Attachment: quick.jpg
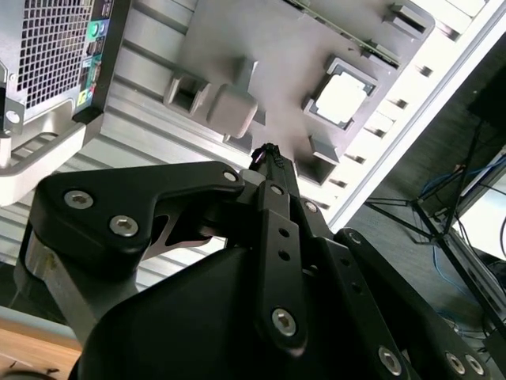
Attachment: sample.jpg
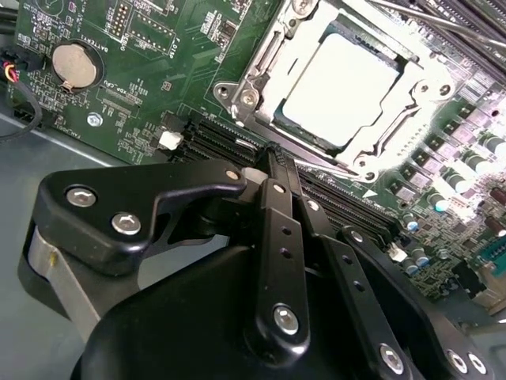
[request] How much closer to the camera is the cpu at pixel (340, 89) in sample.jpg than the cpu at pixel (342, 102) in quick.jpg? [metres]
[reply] 0.19 m.
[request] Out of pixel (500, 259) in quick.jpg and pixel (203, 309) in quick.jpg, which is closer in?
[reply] Pixel (203, 309) in quick.jpg.
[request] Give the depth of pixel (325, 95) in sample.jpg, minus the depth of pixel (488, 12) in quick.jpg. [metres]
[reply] -0.15 m.
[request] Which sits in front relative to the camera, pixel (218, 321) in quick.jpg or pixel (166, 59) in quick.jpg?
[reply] Pixel (218, 321) in quick.jpg.
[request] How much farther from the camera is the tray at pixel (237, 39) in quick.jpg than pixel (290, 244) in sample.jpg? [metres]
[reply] 0.23 m.
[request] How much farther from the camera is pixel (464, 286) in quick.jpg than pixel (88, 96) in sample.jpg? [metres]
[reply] 1.50 m.
